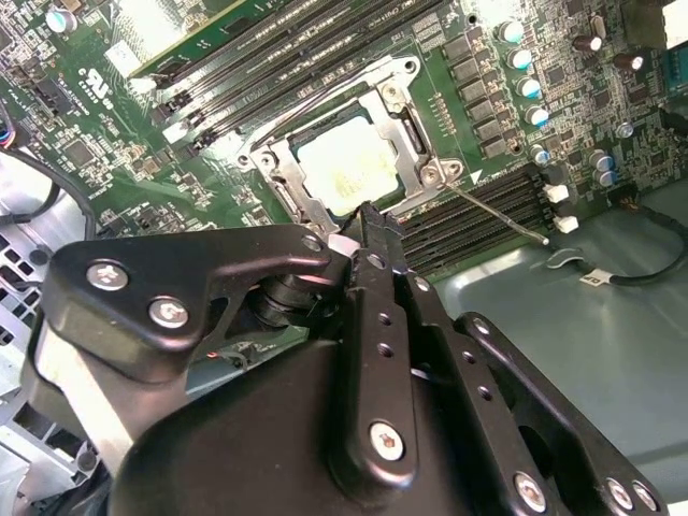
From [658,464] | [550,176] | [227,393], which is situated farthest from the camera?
[550,176]

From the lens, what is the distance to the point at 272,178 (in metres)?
0.220

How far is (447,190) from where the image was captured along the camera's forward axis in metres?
0.227

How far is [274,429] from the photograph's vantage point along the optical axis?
0.209 feet

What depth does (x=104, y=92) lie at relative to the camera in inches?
8.04

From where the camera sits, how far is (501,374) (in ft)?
0.342

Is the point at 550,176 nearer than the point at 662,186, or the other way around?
the point at 550,176

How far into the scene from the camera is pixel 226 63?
194 millimetres

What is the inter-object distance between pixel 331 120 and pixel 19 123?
0.158m

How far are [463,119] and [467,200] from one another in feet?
0.141

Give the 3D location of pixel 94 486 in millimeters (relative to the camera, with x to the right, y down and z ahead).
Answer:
(-149, 139, 254)

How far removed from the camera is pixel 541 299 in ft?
0.710

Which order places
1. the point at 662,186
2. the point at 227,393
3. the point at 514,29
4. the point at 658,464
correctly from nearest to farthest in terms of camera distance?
the point at 227,393 < the point at 658,464 < the point at 514,29 < the point at 662,186

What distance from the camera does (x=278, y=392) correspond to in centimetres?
7.0

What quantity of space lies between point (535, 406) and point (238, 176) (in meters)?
0.180

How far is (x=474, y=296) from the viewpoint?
0.792 ft

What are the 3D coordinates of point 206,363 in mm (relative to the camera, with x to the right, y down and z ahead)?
(-100, 80, 315)

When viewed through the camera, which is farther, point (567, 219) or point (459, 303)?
point (459, 303)

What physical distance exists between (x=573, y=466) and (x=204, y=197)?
8.07 inches

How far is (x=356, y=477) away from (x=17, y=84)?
0.794 ft

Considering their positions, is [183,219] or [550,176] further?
[183,219]

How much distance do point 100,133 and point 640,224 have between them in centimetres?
27.8

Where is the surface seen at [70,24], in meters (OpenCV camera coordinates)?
(-0.120, -0.102, 0.186)
